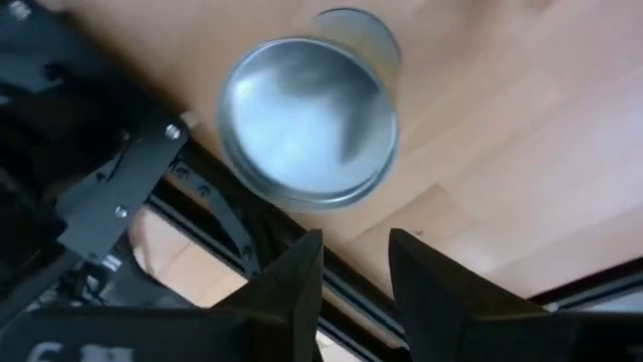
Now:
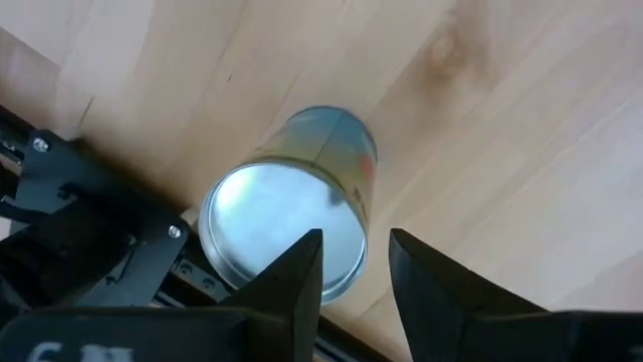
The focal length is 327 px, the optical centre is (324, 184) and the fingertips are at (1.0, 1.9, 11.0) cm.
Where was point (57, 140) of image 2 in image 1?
[40, 8]
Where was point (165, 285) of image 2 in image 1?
[158, 189]
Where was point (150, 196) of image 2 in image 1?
[147, 89]
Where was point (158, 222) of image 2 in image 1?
[155, 119]
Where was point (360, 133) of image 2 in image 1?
[389, 43]
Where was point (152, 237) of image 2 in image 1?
[147, 135]
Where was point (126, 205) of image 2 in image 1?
[120, 96]
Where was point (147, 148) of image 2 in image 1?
[146, 35]
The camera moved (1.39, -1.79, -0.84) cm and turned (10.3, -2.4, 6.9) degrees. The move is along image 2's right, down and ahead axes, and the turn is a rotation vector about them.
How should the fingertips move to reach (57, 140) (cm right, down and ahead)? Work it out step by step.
In image 1: (40, 8)
Lens distortion: small
With the camera's turn undone = (40, 8) rotated by (-10.3, 2.4, -6.9) degrees = (67, 112)
Disparity in y = 112 − 140 = -28 px
Pixels from centre = 112 − 184 = -72 px
Depth = (focal length × move down − pixels from centre × move ahead) / disparity = (327 × (-1.79) − (-72) × (-0.84)) / (-28) = (-585.33 − 60.48) / (-28) = -645.81 / (-28) = 23.1 cm
Right of the camera ≈ -19.2 cm
Down from the camera ≈ -3.1 cm
Offset = (right, down, depth) − fingertips = (-19.2, -3.1, 23.1) − (1.0, 1.9, 11.0) = (-20.2, -5.0, 12.1) cm
Would closing now pinch that exact spot? no
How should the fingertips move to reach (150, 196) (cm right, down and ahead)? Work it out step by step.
In image 1: (147, 89)
Lens distortion: small
With the camera's turn undone = (147, 89) rotated by (-10.3, 2.4, -6.9) degrees = (163, 171)
Disparity in y = 171 − 196 = -25 px
Pixels from centre = 171 − 184 = -13 px
Depth = (focal length × move down − pixels from centre × move ahead) / disparity = (327 × (-1.79) − (-13) × (-0.84)) / (-25) = (-585.33 − 10.92) / (-25) = -596.25 / (-25) = 23.9 cm
Right of the camera = (x − centre x) × depth / focal length = (150 − 324) × 23.9 / 327 = -12.7 cm
Down from the camera = (y − centre y) × depth / focal length = (196 − 184) × 23.9 / 327 = 0.9 cm
Offset = (right, down, depth) − fingertips = (-12.7, 0.9, 23.9) − (1.0, 1.9, 11.0) = (-13.7, -1.0, 12.9) cm
Would closing now pinch that exact spot? no
